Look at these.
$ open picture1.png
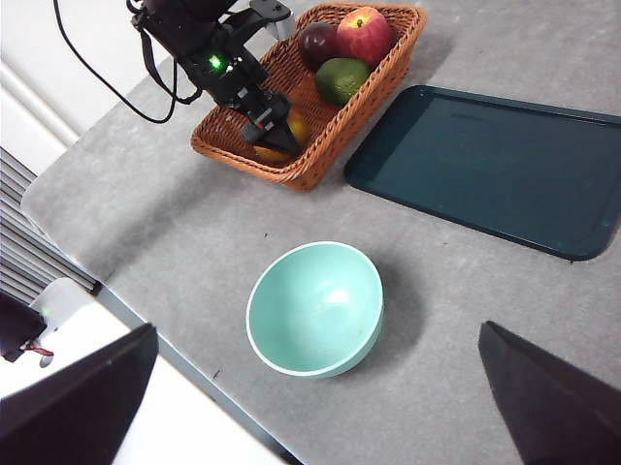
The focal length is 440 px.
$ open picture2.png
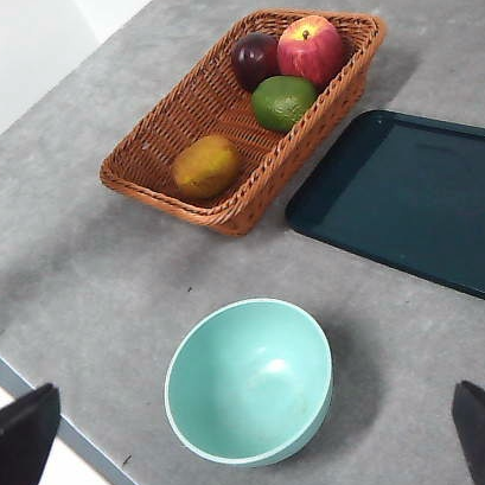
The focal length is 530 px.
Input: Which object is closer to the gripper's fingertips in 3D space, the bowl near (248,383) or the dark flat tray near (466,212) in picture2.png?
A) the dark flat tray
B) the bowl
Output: B)
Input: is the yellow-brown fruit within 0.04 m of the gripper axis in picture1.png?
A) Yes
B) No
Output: A)
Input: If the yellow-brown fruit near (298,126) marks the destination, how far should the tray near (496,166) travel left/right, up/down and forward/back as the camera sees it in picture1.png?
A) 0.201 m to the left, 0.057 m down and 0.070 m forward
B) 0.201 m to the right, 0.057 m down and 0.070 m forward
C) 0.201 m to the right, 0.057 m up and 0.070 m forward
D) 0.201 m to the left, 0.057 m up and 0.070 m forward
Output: D)
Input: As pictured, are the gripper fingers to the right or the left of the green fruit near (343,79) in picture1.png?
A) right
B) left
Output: B)
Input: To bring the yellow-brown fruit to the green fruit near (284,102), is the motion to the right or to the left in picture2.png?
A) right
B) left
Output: A)
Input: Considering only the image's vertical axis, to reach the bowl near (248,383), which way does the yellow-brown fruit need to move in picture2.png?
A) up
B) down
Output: B)
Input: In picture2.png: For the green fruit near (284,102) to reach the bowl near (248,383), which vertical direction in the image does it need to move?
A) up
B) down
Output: B)
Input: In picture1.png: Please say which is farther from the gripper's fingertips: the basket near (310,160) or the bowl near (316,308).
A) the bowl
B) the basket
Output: B)
